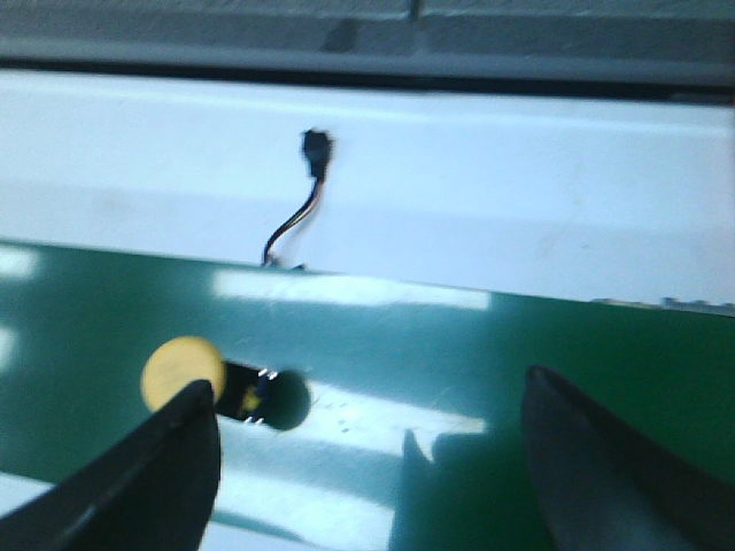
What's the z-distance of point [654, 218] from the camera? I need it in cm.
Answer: Estimated at 36.8 centimetres.
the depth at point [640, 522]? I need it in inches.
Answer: 2.8 inches or so.
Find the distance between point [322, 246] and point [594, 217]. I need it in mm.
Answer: About 187 millimetres apart.
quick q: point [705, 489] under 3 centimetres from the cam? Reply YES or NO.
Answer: NO.
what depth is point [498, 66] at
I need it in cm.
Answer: It's about 39.1 centimetres away.
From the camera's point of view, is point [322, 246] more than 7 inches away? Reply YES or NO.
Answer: YES.
